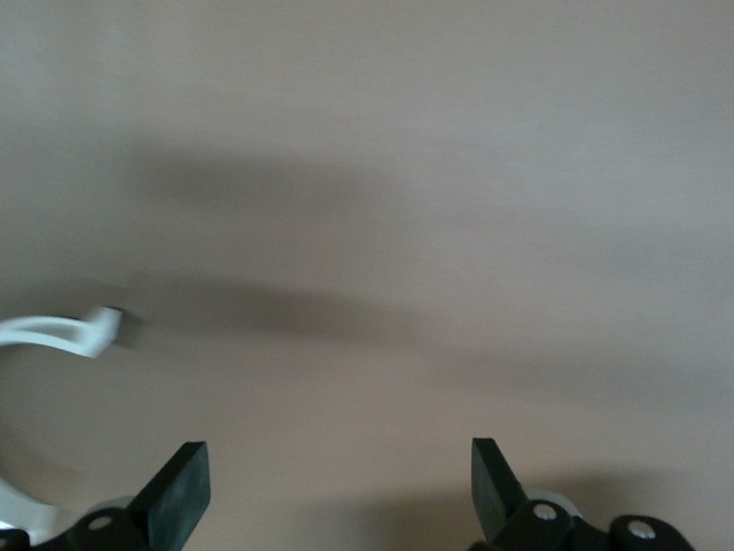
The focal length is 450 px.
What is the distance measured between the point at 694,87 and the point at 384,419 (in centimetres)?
29.3

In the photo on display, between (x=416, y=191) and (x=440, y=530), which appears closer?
(x=416, y=191)

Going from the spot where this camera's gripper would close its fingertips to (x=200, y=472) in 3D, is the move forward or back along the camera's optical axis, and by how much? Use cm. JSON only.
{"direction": "back", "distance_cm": 2.1}

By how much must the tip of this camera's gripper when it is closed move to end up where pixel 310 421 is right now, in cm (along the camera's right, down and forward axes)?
(-3.4, 4.1, 15.9)

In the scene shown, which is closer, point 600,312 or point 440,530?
point 600,312

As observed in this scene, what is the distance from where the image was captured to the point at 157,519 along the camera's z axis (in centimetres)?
11.5

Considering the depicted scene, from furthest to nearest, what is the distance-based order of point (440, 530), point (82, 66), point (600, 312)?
point (440, 530) > point (600, 312) > point (82, 66)

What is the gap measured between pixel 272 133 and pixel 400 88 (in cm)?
8.2

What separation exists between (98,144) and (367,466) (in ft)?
0.94

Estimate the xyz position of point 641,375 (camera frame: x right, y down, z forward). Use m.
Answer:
(0.195, 0.069, 0.318)

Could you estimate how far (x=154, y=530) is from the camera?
113mm

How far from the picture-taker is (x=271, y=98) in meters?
0.27

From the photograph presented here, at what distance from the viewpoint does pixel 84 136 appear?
10.61 inches

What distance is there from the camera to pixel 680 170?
28.1 cm

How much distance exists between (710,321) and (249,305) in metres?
0.32

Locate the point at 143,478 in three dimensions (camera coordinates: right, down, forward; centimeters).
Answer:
(-17.1, 14.9, 33.3)

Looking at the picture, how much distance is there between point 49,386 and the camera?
31.3 cm

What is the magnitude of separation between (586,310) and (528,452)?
11.6cm

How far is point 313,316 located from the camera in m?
0.30

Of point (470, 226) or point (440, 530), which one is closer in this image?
point (470, 226)

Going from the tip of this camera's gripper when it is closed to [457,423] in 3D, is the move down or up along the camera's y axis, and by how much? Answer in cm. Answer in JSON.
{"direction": "down", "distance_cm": 4.2}

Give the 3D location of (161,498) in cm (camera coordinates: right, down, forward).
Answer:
(-5.5, 5.7, 11.6)

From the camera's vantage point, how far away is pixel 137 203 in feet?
0.92

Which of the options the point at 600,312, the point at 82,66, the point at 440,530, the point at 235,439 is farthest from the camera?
the point at 440,530

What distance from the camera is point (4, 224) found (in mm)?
282

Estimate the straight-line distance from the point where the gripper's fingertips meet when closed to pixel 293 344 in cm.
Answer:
15.0

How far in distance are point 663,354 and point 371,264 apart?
0.22m
